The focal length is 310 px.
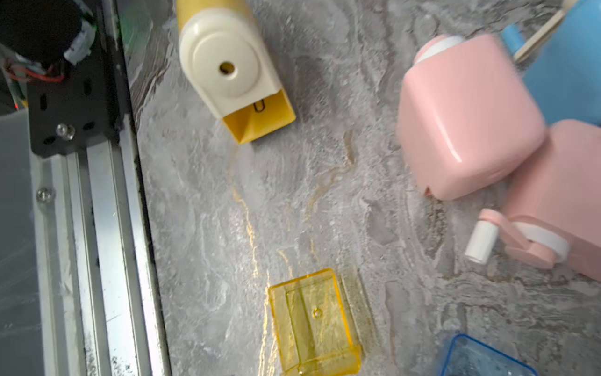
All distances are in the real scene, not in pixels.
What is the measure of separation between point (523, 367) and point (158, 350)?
24.6 centimetres

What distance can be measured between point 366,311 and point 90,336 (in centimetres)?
20.0

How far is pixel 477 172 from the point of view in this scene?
14.5 cm

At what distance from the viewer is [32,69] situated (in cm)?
29.7

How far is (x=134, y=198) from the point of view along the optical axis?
268mm

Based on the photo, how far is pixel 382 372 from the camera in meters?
0.19

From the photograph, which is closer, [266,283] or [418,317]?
[418,317]

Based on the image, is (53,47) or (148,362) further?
(53,47)

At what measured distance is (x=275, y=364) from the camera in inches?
8.25

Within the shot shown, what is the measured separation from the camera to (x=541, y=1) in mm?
238

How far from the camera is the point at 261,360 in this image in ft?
0.70

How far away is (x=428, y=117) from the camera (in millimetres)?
156

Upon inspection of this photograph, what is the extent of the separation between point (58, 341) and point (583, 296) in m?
0.36

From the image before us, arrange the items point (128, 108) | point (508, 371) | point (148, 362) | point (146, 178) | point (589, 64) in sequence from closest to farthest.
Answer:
point (589, 64) → point (508, 371) → point (148, 362) → point (146, 178) → point (128, 108)

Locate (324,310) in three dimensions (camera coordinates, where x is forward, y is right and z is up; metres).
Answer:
(0.211, 0.017, -0.079)

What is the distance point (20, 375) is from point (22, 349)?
0.02m

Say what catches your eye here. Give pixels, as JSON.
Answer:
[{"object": "clear yellow tray", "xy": [314, 328]}]

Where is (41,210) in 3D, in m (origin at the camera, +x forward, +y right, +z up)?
(0.278, -0.201, -0.019)
